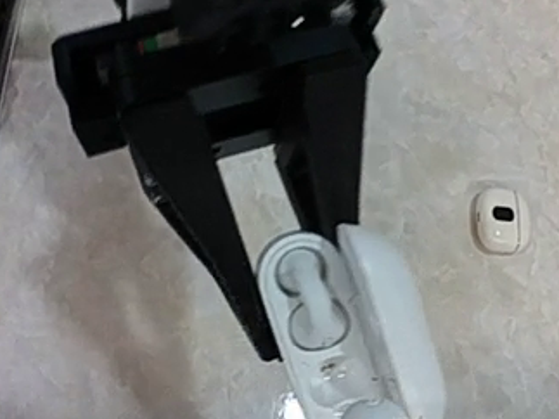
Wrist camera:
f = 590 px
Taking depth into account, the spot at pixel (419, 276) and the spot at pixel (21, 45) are 373 mm apart.
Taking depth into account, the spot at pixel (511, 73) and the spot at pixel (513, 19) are 73 mm apart.
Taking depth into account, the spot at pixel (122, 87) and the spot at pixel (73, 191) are 288 mm apart.
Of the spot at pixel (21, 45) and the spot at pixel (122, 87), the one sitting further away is the spot at pixel (21, 45).
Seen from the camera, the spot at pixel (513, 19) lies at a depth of 554 mm.
